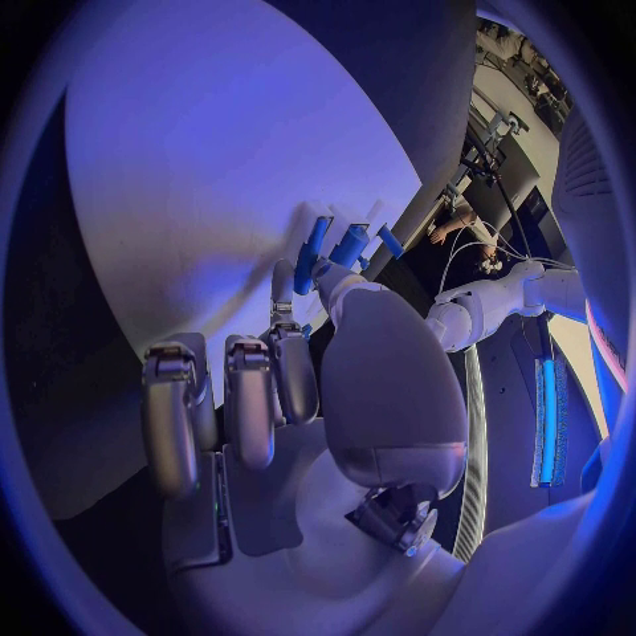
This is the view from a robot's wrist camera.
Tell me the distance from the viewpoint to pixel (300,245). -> 117mm.
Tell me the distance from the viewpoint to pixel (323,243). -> 131mm.
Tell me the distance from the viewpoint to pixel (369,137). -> 93mm.
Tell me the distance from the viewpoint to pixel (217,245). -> 80mm.
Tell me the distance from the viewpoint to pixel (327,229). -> 122mm.
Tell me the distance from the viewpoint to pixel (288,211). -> 99mm.
